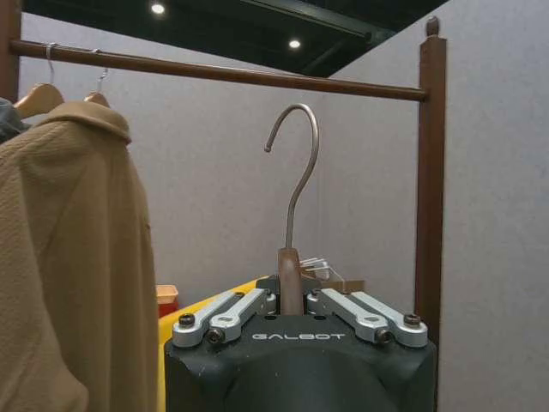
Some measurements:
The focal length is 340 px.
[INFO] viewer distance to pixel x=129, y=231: 16.8 inches.
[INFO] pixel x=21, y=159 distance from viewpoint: 13.6 inches.
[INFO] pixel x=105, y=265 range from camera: 15.5 inches.
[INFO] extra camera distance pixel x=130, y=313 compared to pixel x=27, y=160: 2.5 inches.
